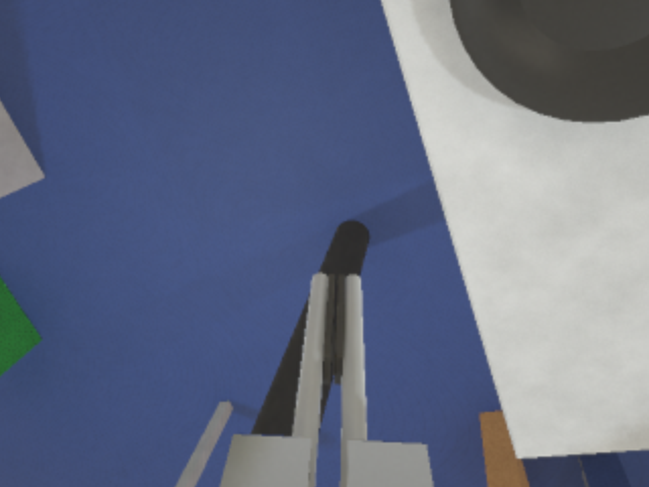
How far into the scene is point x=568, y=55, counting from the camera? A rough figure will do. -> ~21 centimetres
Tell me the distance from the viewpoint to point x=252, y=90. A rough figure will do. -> ~105 centimetres
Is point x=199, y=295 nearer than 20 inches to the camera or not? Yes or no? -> no
